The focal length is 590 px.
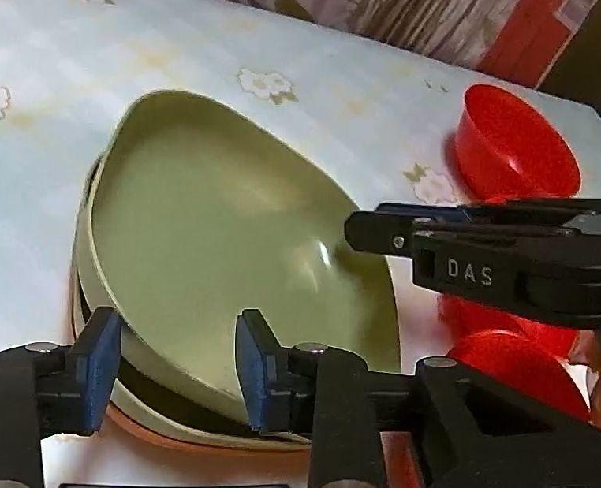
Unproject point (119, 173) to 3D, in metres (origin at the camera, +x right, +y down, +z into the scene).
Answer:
(-0.071, -0.028, 0.226)

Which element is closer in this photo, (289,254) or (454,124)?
(289,254)

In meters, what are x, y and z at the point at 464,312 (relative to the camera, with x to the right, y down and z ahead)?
(0.097, 0.041, 0.337)

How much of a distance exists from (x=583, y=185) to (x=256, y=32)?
0.36 m

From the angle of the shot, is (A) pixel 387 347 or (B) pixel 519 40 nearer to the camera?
(A) pixel 387 347

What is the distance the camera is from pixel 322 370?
0.10 m

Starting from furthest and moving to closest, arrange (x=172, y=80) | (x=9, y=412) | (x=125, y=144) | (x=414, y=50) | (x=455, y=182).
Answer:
(x=414, y=50) > (x=455, y=182) > (x=172, y=80) > (x=125, y=144) > (x=9, y=412)

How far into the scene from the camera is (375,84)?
18.77 inches

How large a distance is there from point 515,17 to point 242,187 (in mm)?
482

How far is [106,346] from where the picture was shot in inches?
4.81

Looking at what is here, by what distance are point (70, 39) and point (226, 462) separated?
0.897ft

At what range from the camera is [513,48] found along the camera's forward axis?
637 mm

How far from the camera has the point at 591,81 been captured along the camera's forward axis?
745mm

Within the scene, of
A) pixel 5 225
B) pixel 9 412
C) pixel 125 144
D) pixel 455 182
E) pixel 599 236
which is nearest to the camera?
pixel 9 412

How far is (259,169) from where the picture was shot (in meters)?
0.28

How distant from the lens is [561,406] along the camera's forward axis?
0.941 feet

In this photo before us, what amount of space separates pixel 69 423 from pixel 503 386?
7.6 centimetres

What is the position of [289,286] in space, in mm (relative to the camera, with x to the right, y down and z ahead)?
(-5, 19, 270)

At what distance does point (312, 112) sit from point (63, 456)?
0.29 metres

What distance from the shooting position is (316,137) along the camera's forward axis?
39.3 centimetres

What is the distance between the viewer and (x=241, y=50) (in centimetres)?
41.8

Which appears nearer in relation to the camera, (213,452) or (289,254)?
(213,452)

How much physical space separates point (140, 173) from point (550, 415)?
0.639ft
